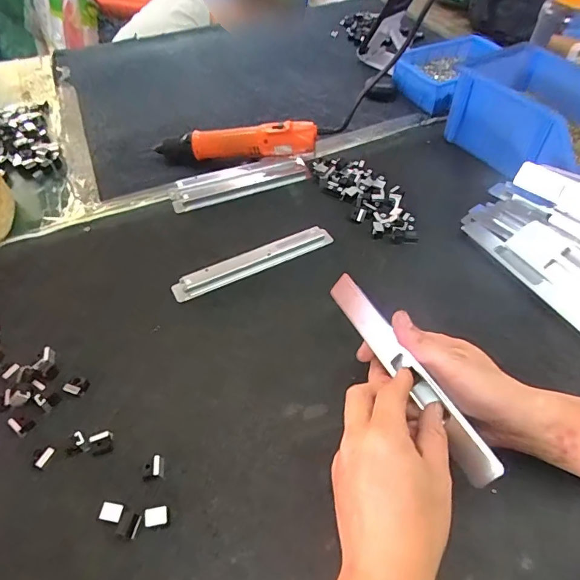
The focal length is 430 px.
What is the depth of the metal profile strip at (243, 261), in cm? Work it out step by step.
Edge pixels: (172, 293), (327, 231)
Real span ≈ 20.6 cm
Apparent span = sqrt((327 - 172)^2 + (293 - 231)^2) = 167 px
Depth = focal length * real span / apparent span = 430 * 20.6 / 167 = 53.0 cm
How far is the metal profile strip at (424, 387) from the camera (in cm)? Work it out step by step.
Edge pixels: (340, 276), (493, 482)
Real span ≈ 22.2 cm
Apparent span = sqrt((493 - 340)^2 + (482 - 276)^2) = 257 px
Depth = focal length * real span / apparent span = 430 * 22.2 / 257 = 37.1 cm
